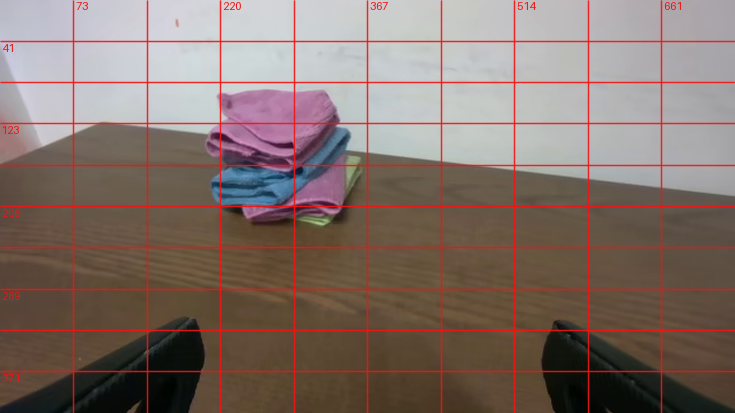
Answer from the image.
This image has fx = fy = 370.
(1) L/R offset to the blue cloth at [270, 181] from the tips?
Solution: I need to move sideways to line up with the blue cloth at [270, 181], and the move is 10.6 cm to the left.
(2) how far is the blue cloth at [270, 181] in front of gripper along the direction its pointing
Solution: Depth-wise, along the approach, the blue cloth at [270, 181] lies in front of the fingers by 29.6 cm.
